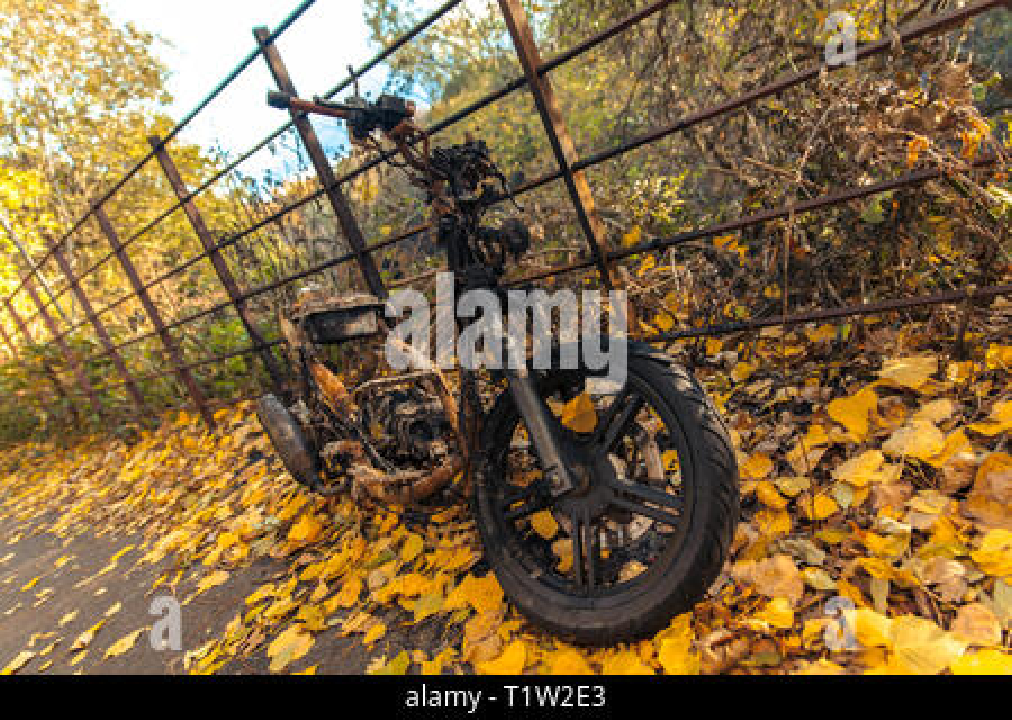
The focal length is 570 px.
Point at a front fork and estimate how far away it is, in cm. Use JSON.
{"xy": [513, 376], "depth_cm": 115.8}
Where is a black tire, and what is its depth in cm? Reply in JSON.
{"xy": [673, 559], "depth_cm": 99.3}
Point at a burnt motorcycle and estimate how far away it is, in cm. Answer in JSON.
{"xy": [511, 430], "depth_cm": 127.2}
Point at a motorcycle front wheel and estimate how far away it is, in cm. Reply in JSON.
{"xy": [612, 507], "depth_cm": 113.9}
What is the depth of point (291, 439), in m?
1.740
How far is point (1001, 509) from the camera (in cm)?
97.8
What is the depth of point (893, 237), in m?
1.362
